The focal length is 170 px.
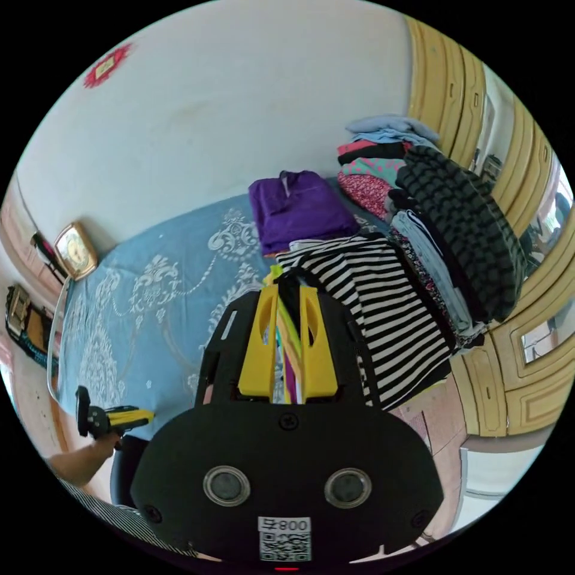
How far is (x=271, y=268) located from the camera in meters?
0.389

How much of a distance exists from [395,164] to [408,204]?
307 millimetres

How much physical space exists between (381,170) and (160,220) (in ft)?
3.918

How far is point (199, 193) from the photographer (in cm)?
75.4

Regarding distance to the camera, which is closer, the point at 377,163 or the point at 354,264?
the point at 354,264

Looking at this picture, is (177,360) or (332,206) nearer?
(177,360)

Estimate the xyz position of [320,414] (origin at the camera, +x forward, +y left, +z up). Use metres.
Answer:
(0.046, -0.010, -0.041)

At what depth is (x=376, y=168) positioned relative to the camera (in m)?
0.559

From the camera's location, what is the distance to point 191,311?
19.73 inches

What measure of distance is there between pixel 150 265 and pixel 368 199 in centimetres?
107.1

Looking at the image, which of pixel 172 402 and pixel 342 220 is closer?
pixel 172 402

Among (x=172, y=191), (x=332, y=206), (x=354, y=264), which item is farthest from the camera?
(x=172, y=191)

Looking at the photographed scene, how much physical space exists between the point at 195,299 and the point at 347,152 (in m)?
1.029

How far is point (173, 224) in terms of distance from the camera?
747mm

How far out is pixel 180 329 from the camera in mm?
470

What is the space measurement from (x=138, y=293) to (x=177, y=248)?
0.267m

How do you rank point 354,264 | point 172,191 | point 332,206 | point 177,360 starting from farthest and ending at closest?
1. point 172,191
2. point 332,206
3. point 177,360
4. point 354,264

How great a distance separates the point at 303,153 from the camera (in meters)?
0.740

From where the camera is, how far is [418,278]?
0.370 m

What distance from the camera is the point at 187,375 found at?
1.301 ft

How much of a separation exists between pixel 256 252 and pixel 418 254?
53.0cm

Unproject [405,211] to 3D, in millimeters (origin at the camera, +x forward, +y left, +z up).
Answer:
(383, -331, 229)

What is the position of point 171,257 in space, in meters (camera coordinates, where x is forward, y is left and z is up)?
(0.632, 0.526, 0.148)
